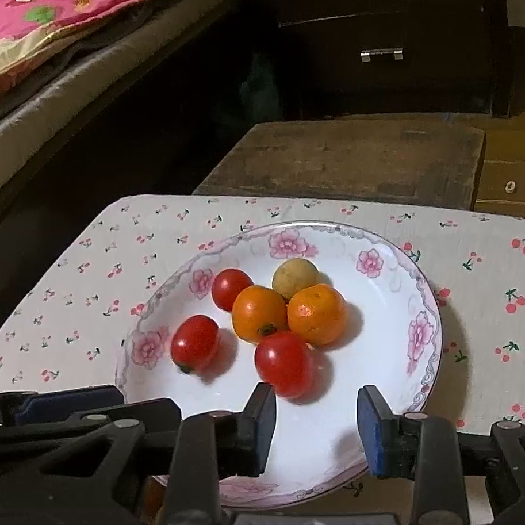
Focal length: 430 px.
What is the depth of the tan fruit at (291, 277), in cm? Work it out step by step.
True span ≈ 2.8 cm
Edge pixels: (273, 289), (313, 264)
Span in the image = sqrt((313 - 273)^2 + (289 - 264)^2) = 47 px
Depth = focal length * true span / span in the image = 430 * 2.8 / 47 = 25.6 cm
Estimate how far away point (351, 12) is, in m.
0.768
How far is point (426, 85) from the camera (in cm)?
86.1
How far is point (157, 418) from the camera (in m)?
0.162
